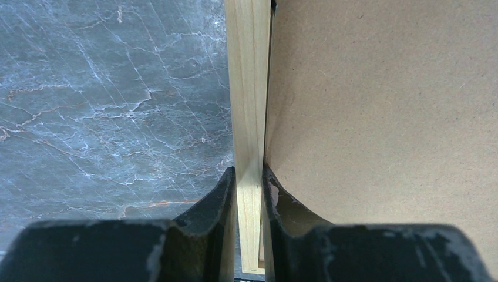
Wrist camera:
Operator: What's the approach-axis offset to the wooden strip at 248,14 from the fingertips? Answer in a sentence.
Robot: Only counting the approach direction, the wooden strip at 248,14 is forward of the fingertip plane by 1.4 cm.
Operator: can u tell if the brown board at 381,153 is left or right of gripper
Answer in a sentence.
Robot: With respect to the fingers, the brown board at 381,153 is located on the right.
